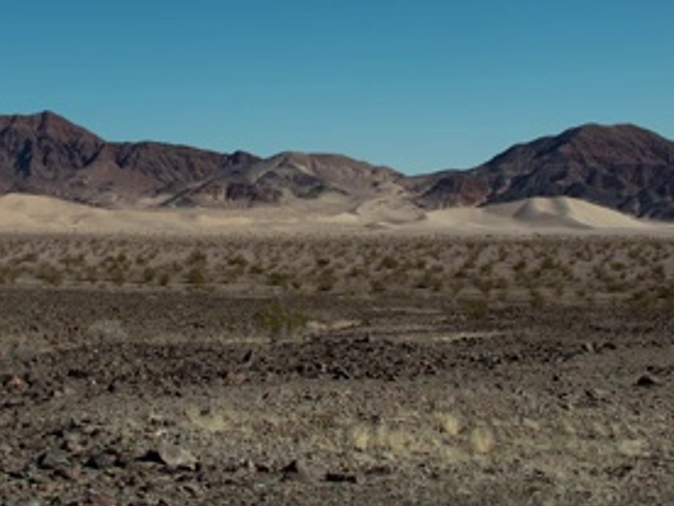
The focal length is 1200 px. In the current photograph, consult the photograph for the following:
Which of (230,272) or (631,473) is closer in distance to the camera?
(631,473)

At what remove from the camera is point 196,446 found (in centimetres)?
1238

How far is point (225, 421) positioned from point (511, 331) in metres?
14.7

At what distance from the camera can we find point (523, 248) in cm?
7613

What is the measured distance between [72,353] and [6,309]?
38.6 ft

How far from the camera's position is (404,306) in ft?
117

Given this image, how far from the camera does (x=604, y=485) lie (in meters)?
11.3

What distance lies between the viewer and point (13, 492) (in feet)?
32.3

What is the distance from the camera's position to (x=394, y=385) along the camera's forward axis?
17267mm

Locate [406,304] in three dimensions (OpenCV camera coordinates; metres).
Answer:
(2.06, 1.54, 36.46)

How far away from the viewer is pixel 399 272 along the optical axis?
163 ft

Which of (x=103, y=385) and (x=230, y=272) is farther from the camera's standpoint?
(x=230, y=272)

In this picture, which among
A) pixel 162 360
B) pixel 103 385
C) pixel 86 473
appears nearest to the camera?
pixel 86 473

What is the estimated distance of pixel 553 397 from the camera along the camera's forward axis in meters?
16.4

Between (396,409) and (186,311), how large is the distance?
1772 cm

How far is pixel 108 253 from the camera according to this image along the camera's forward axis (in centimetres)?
6657

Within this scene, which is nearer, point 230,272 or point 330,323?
point 330,323

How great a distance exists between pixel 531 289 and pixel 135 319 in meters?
17.5

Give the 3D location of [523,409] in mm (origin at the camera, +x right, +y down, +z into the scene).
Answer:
(2309, 1943, 15281)

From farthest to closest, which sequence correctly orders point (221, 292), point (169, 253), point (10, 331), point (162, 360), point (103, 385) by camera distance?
point (169, 253) → point (221, 292) → point (10, 331) → point (162, 360) → point (103, 385)

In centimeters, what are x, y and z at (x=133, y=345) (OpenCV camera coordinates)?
(-380, 173, 2215)

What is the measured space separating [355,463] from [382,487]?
3.54 feet

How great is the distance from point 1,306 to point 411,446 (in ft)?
70.9
